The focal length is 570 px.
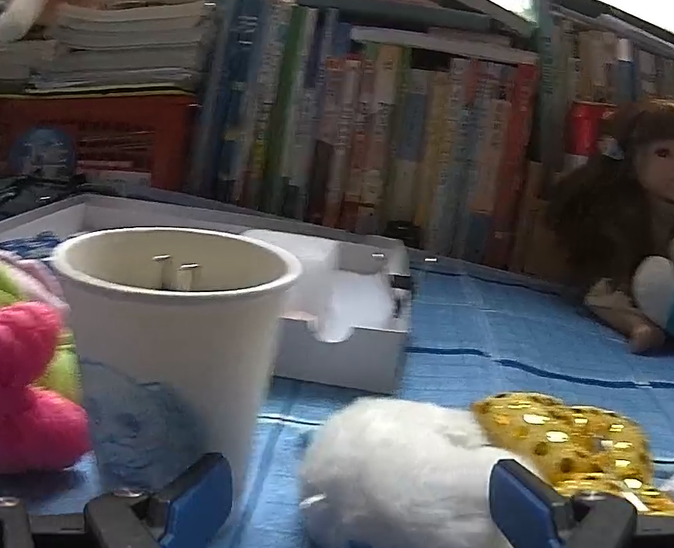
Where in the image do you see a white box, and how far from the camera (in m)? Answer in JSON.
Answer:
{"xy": [341, 337], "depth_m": 0.287}

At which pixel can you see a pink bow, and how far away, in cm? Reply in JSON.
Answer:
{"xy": [10, 391], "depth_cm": 17.3}

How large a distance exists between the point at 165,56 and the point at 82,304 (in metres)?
0.509

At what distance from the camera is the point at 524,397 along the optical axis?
0.221 metres

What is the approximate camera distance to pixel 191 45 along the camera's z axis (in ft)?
1.872

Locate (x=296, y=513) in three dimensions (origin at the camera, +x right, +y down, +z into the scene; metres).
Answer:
(-0.015, 0.086, 0.194)

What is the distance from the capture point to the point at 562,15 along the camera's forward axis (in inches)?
23.31

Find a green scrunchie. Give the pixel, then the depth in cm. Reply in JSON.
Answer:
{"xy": [2, 298], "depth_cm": 18.6}

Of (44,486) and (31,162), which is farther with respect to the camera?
(31,162)

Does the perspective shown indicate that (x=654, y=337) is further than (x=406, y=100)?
No

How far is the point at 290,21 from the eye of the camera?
59.5cm

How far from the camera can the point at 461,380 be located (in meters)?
0.317

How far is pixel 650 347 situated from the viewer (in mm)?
432

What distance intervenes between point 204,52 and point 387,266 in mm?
318

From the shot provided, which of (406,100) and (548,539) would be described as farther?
(406,100)

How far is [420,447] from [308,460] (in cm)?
3.7

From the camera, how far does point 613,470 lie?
181 millimetres

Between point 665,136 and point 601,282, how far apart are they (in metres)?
0.156

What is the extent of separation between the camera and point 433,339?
0.372 m

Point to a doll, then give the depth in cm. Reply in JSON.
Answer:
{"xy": [658, 198], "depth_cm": 48.4}

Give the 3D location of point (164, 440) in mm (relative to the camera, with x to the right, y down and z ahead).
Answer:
(-50, 47, 155)
